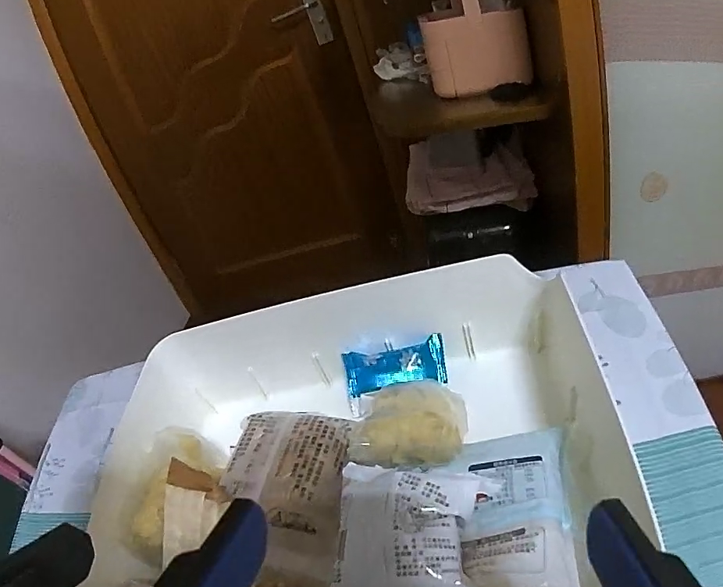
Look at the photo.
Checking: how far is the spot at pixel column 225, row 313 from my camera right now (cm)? 173.8 centimetres
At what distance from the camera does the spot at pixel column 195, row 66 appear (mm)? 1192 millimetres
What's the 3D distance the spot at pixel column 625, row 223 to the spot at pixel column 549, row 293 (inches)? 21.0 inches
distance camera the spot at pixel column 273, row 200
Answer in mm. 1451 millimetres
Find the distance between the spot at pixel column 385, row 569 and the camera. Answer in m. 0.177 metres
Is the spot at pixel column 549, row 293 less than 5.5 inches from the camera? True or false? false
